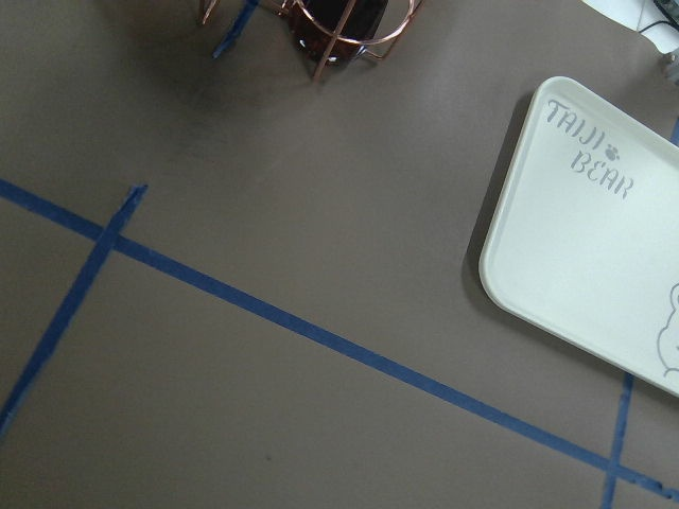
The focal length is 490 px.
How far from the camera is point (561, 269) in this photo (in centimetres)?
39.9

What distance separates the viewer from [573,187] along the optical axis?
16.55 inches

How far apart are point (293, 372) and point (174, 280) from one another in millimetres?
97

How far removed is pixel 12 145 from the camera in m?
0.303

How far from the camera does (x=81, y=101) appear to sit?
32.0 cm

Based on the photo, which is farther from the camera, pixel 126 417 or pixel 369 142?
pixel 369 142

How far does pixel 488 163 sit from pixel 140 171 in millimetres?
265

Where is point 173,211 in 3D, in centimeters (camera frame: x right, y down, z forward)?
(-10.9, -3.0, 32.3)

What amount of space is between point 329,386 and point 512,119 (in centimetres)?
27.2

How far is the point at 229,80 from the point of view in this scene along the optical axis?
1.158ft

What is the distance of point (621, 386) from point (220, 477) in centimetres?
31.6

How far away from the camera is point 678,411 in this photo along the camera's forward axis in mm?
407

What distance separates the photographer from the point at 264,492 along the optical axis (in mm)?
304

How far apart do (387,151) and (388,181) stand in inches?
0.98

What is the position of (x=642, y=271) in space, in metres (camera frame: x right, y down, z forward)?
(0.260, 0.013, 0.423)

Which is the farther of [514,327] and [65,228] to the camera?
[514,327]

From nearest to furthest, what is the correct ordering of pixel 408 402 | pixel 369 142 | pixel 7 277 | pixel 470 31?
pixel 7 277, pixel 408 402, pixel 369 142, pixel 470 31

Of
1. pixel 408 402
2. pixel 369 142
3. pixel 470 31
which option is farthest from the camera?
pixel 470 31

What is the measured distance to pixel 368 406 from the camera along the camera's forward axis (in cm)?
33.4

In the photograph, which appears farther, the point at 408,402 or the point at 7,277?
the point at 408,402

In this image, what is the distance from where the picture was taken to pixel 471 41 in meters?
0.425

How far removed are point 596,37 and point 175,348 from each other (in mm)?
468

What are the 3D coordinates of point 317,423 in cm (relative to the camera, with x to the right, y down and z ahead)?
(-1.4, 10.8, 32.2)
